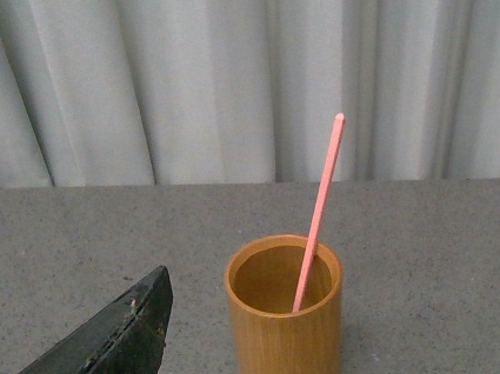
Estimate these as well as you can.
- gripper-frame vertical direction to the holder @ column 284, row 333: down
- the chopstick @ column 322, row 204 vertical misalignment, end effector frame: 0.119 meters down
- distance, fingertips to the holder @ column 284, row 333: 0.209 meters
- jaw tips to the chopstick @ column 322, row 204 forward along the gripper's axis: 0.206 meters
